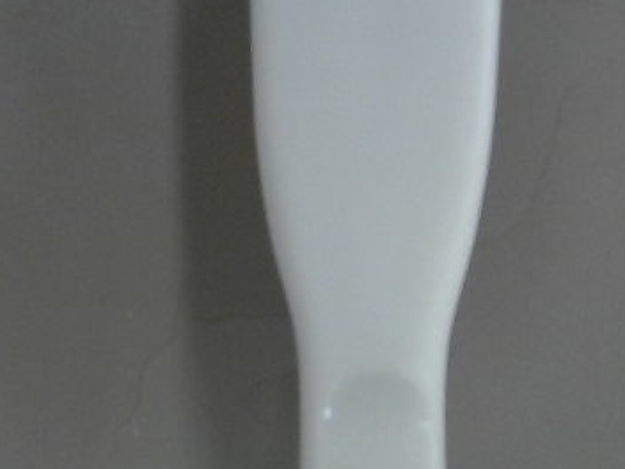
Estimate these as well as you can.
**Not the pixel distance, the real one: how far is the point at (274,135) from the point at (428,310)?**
4.5 cm

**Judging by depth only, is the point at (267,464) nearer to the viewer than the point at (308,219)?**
no

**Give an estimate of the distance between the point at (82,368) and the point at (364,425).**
10.0 cm

